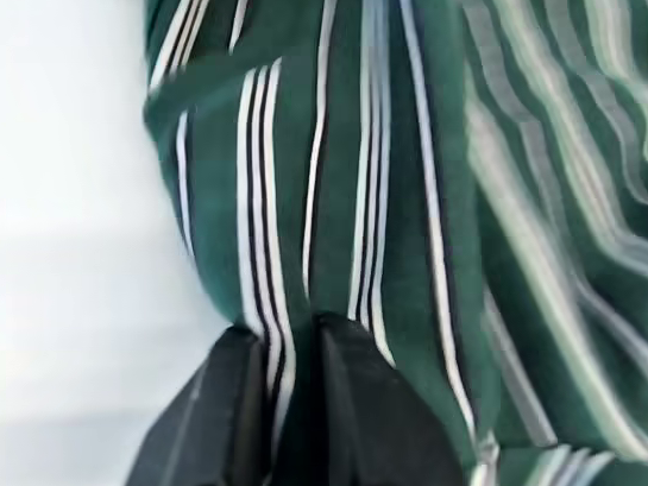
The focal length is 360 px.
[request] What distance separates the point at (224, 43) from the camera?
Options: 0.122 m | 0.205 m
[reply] 0.122 m
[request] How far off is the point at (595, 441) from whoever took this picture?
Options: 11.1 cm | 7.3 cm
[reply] 11.1 cm
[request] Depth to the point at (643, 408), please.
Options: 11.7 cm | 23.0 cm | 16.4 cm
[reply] 11.7 cm
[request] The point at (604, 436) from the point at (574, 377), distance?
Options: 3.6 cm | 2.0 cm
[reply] 2.0 cm
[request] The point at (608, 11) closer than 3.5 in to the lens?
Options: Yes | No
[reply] No
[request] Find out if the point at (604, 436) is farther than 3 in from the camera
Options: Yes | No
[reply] Yes
